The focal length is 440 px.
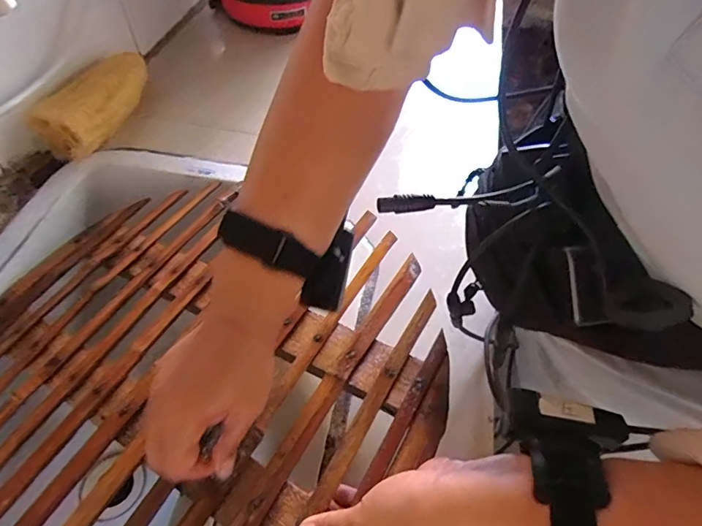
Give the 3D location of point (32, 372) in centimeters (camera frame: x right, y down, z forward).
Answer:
(-29.8, 10.3, 41.3)

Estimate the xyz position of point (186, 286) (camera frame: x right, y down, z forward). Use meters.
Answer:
(-0.169, 0.024, 0.452)

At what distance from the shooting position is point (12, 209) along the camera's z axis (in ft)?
1.758

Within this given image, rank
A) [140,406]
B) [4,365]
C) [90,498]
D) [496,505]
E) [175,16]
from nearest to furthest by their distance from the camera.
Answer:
[496,505]
[90,498]
[140,406]
[4,365]
[175,16]

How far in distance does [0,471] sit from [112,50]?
2.045 ft

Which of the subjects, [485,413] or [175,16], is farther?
[175,16]

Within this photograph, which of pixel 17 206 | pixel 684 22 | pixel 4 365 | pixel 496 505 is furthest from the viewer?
pixel 17 206

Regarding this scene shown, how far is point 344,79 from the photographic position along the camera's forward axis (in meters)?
0.268

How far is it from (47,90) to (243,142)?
0.245 m

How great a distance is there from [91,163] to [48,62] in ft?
0.493

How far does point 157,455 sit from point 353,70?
27.9 centimetres

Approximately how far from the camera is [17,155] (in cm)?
57.6

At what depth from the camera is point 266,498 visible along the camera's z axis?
0.312 m

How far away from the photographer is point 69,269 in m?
0.492

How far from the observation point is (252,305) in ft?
1.007

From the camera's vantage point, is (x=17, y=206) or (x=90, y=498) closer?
(x=90, y=498)

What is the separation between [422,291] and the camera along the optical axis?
0.476 m

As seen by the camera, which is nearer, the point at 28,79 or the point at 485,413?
the point at 485,413

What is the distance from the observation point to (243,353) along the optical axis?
0.306m

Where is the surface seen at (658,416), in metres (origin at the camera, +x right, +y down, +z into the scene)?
(0.216, 0.108, 0.311)

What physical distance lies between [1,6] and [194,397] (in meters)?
0.303

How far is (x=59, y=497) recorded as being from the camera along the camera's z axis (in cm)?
34.0

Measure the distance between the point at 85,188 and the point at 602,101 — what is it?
576mm
